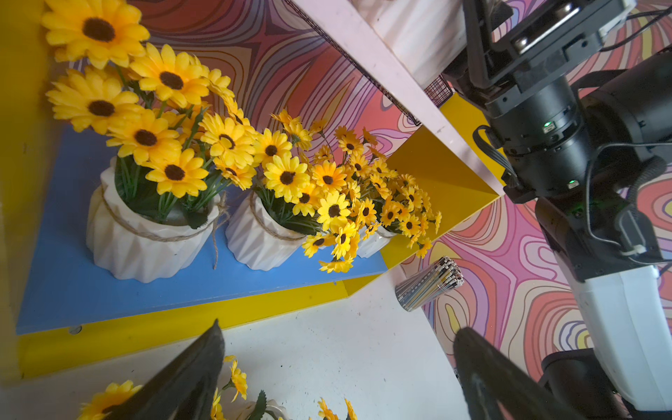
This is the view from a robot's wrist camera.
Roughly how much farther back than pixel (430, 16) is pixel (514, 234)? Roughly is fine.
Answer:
55 cm
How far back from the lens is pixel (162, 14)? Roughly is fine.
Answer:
36 cm
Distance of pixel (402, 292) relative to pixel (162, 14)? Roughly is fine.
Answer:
79 cm
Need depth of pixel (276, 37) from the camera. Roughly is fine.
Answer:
44 cm
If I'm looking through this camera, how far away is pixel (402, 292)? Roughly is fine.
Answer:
72 cm
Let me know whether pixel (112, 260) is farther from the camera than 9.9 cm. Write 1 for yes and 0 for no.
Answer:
1
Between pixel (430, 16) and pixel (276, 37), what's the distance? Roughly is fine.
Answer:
39 cm
